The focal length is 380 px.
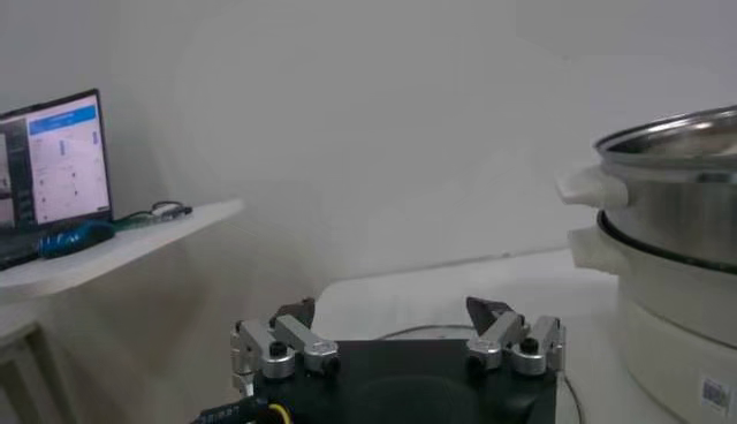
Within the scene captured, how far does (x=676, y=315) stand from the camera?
0.898 feet

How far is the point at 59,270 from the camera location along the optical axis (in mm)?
368

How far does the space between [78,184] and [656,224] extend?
2.904 ft

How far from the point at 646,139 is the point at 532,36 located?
0.300 m

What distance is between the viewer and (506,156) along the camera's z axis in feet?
2.165

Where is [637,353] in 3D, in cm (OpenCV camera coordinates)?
(23.2, 12.0, 32.7)

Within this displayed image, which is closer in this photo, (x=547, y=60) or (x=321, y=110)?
(x=547, y=60)

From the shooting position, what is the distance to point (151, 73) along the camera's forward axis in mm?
749

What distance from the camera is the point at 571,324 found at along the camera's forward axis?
1.501 feet

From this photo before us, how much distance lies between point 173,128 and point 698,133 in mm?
842

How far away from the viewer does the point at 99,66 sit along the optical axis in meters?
0.767

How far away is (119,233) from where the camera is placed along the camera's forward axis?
543mm

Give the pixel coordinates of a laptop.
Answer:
(58,161)

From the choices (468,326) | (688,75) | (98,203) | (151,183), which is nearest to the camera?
(468,326)

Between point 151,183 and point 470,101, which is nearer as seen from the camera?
point 470,101

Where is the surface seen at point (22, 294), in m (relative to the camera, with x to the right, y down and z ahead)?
(-0.322, 0.072, 0.345)

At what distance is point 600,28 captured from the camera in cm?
58.4

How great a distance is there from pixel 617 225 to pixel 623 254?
0.084 ft
